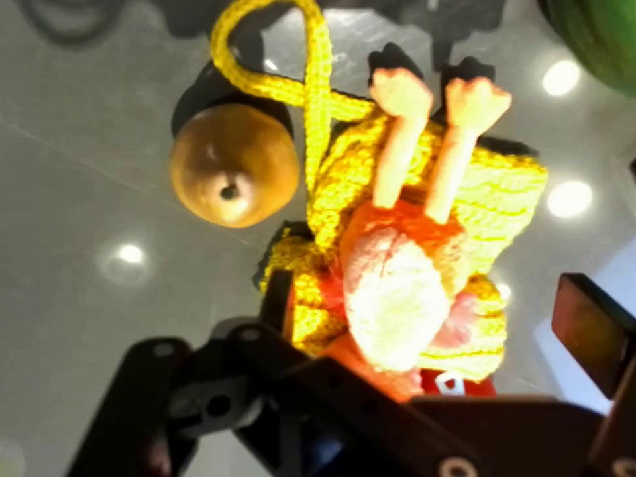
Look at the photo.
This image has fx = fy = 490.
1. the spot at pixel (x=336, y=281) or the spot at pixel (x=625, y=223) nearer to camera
The spot at pixel (x=336, y=281)
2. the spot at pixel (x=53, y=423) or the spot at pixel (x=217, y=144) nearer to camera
The spot at pixel (x=217, y=144)
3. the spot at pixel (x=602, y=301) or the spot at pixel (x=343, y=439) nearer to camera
The spot at pixel (x=343, y=439)
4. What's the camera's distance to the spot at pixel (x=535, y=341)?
17.2 inches
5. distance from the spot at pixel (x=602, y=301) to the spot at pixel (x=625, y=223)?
10.3 inches
